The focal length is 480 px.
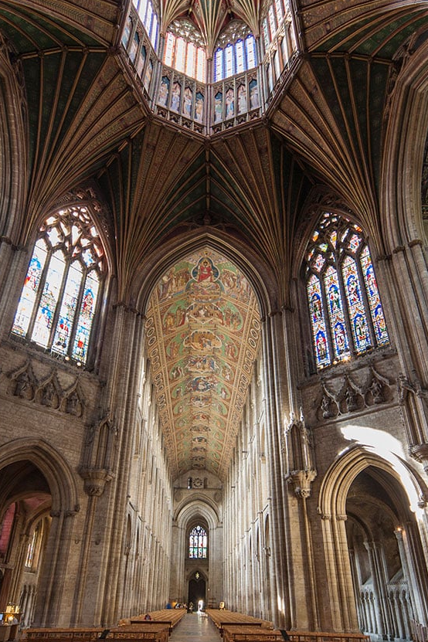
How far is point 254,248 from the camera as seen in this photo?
22.0 meters

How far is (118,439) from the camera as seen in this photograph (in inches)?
679

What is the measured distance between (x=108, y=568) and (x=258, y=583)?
44.8ft

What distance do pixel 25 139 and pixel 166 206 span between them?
670 cm

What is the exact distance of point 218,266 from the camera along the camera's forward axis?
2586cm

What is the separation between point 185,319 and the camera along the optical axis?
29.1 meters

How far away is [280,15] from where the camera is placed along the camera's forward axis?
19.9m

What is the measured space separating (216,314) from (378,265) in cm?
1347

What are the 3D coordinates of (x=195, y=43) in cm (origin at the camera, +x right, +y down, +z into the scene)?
(-94, -1436, 2427)

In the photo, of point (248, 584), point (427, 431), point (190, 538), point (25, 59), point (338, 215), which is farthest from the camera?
point (190, 538)

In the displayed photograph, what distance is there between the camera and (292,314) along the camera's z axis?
19.8 m

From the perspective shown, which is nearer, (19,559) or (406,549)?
(406,549)

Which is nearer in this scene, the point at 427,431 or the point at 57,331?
the point at 427,431

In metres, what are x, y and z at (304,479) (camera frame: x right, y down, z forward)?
(2.98, 5.24, 15.95)

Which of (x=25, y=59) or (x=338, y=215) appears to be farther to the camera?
(x=338, y=215)

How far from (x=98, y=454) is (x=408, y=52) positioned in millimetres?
17064

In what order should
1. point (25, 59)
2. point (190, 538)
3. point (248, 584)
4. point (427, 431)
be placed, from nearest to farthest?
1. point (427, 431)
2. point (25, 59)
3. point (248, 584)
4. point (190, 538)

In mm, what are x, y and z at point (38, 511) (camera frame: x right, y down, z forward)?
(-8552, 9227, 23300)

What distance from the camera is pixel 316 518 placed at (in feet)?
51.9

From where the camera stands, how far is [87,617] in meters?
14.5

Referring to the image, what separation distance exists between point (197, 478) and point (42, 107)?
43.1 meters

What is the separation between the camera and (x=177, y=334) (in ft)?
98.6

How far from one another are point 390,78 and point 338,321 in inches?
347
